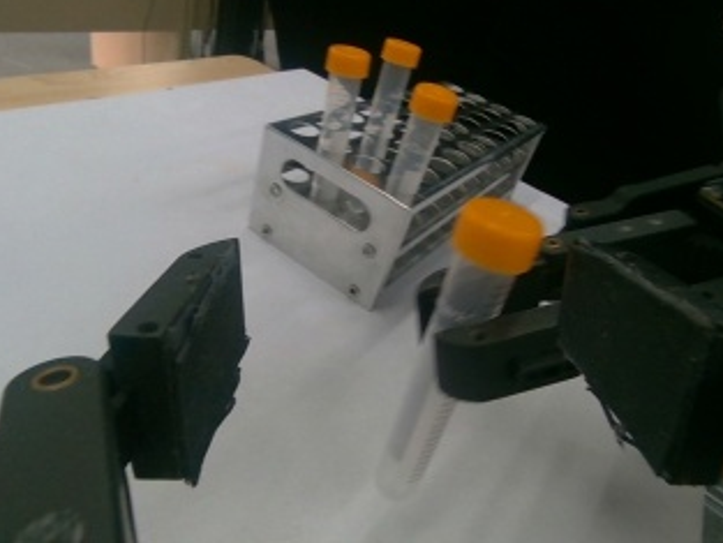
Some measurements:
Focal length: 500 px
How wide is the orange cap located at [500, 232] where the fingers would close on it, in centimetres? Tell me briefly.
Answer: Around 2.0 cm across.
